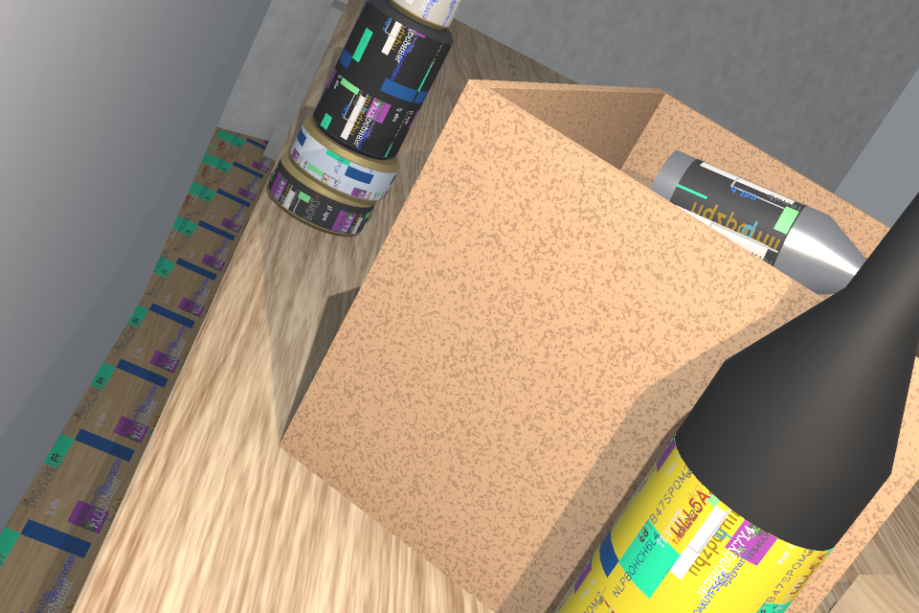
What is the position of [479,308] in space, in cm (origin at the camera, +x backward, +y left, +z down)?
(-53.2, -0.9, 0.1)

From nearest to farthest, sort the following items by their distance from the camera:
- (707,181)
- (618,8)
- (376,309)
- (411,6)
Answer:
1. (376,309)
2. (707,181)
3. (411,6)
4. (618,8)

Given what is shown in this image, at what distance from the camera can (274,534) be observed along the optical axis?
1.723ft

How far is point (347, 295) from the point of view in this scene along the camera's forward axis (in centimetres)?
80.3

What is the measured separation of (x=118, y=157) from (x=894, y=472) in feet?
2.660

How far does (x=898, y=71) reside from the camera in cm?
538.3

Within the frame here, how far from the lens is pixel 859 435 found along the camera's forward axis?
1.332ft

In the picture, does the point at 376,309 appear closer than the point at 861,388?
No

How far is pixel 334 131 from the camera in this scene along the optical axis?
2.813 feet

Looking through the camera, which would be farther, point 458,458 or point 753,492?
point 458,458

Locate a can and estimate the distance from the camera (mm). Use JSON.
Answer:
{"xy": [341, 166], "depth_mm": 857}

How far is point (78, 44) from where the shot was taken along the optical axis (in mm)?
666

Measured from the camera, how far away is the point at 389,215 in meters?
0.998

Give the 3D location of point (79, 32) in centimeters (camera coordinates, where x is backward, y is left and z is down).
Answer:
(-65.6, 22.4, -16.2)

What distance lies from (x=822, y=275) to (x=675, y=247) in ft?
0.811

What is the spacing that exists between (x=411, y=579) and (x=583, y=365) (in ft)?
0.453

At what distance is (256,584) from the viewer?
48.9 cm

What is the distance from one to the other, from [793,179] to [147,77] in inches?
22.67
